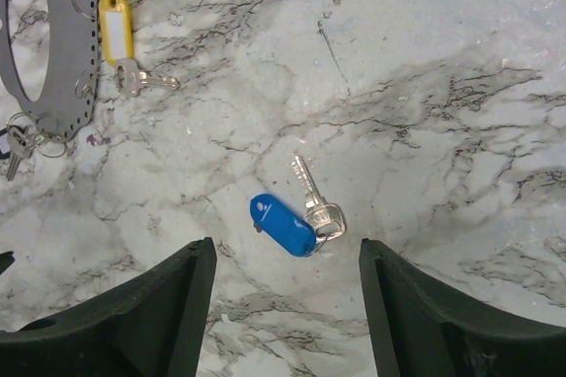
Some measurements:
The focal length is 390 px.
> In the image, which direction should the blue-tagged key at (272, 216) be nudged to increase its distance from the yellow tag at (114, 7), left or right? Format: JSON
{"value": "right"}
> Which side should I shove the perforated plate at (61, 111) from, right or left, so it slides out of the frame across the closer side edge? Format: JSON
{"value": "right"}
> To guard the yellow tag at (114, 7) against a sideways collision with the blue-tagged key at (272, 216), on which side of the yellow tag at (114, 7) should a bumper go, left or right? Format: JSON
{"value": "right"}
